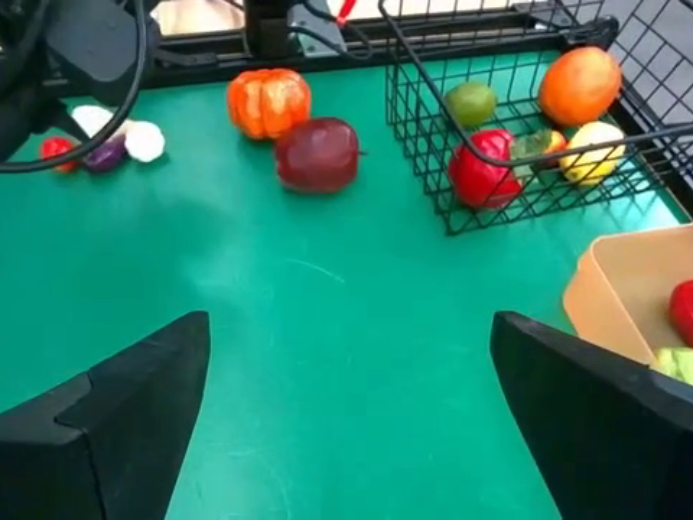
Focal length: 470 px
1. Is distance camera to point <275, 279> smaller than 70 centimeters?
yes
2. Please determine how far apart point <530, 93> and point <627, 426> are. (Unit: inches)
21 inches
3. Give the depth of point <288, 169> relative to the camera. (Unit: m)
0.41 meters
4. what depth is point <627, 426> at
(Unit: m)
0.07 meters
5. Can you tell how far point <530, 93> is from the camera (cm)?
54 centimeters
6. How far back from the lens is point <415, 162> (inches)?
19 inches
